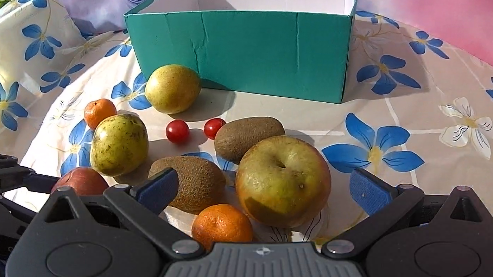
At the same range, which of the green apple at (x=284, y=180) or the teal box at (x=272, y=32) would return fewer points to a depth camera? The green apple.
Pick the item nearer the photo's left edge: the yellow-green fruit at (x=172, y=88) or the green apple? The yellow-green fruit.
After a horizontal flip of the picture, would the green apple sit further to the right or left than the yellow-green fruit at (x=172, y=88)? Left.
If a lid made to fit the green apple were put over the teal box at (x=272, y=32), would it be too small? Yes.
